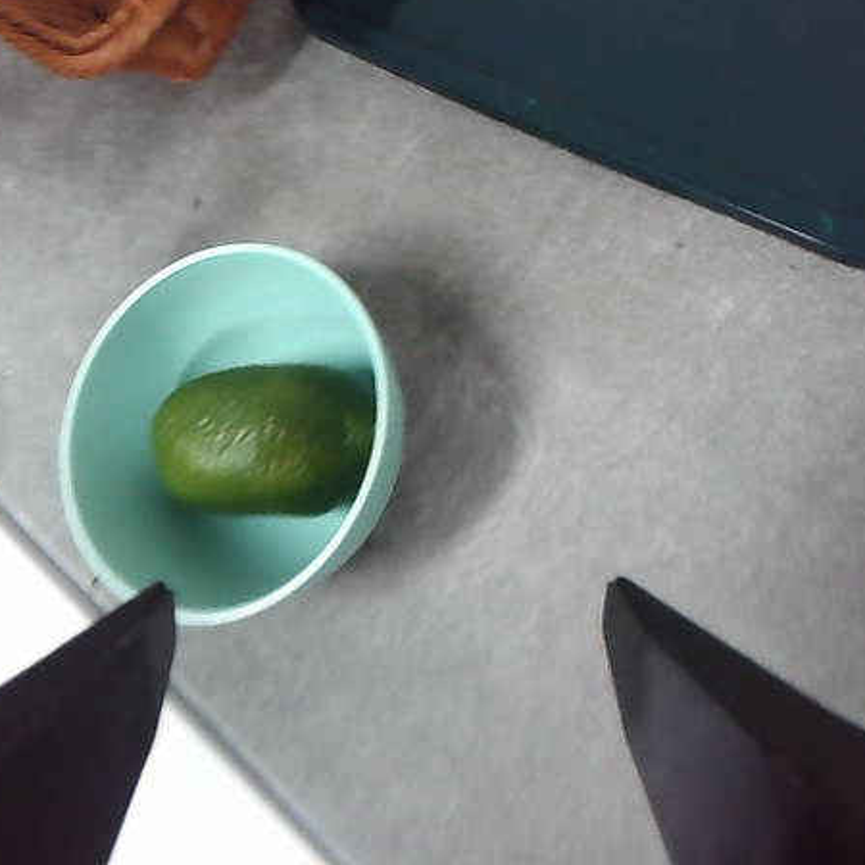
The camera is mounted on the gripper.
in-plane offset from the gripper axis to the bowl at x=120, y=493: Left by 9.1 cm / down by 6.3 cm.
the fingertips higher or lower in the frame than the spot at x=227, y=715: Higher.
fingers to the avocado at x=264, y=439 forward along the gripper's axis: 13.8 cm.
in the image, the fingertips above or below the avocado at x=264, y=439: Below.
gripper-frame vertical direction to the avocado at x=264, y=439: Down.
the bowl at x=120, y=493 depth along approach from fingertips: 15.8 cm.
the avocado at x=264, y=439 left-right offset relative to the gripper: Left by 3.8 cm.
